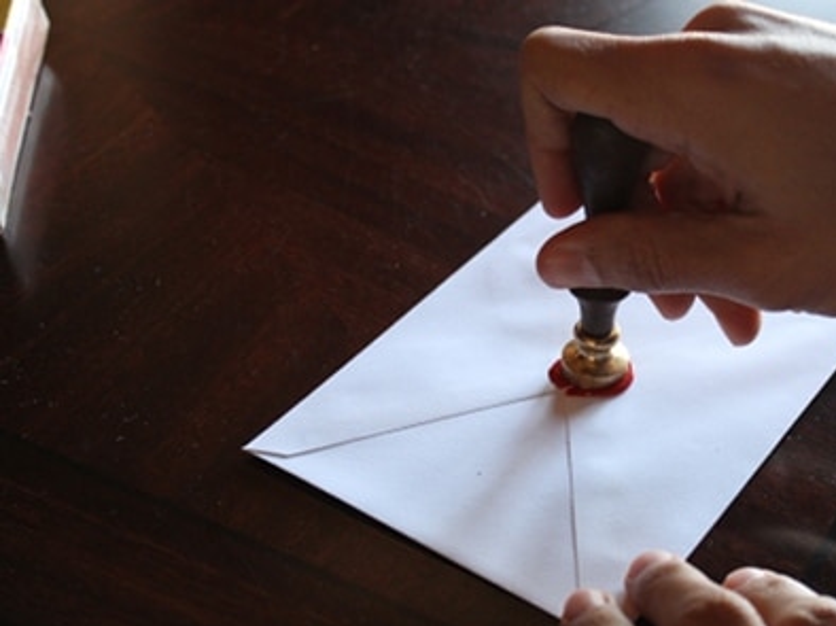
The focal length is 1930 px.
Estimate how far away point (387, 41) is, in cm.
73.1
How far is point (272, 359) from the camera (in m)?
0.606
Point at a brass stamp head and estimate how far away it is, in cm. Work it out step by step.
Position in the image: (595, 359)
Edges: (561, 361), (629, 359)
Span in the image = √((629 - 561)² + (361 - 359)²) = 68 px
True span ≈ 2.2 cm
Distance from the camera = focal length · true span / span in the image = 1930 · 2.2 / 68 = 62.4 cm
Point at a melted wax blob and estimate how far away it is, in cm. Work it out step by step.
Position in the image: (588, 393)
Edges: (550, 380), (629, 385)
Span in the image = √((629 - 550)² + (385 - 380)²) = 79 px
True span ≈ 2.5 cm
Distance from the camera = focal length · true span / span in the image = 1930 · 2.5 / 79 = 61.1 cm
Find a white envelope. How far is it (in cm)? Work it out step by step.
Position in the image: (544, 444)
Edges: (247, 448), (815, 393)
Span in the image = √((815 - 247)² + (448 - 393)²) = 571 px
True span ≈ 17.7 cm
Distance from the camera = focal length · true span / span in the image = 1930 · 17.7 / 571 = 59.8 cm
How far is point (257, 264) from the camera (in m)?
0.635
